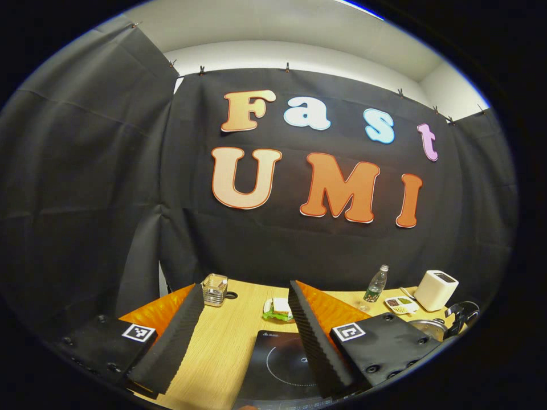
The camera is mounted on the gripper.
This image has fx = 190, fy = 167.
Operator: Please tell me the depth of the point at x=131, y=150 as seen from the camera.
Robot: It's 56.9 cm away.
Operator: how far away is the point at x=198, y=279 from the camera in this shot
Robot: The camera is 92.3 cm from the point at x=198, y=279.
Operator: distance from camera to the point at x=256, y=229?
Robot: It's about 83.7 cm away.
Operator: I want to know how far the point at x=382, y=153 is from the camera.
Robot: 73.7 cm from the camera.
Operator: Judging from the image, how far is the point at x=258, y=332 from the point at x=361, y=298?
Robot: I get 53.0 cm.
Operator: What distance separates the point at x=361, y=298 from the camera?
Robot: 65.9 cm or so.
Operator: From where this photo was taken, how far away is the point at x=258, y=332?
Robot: It's roughly 37.7 cm from the lens.
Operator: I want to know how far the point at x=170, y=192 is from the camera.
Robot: I'd estimate 81.3 cm.
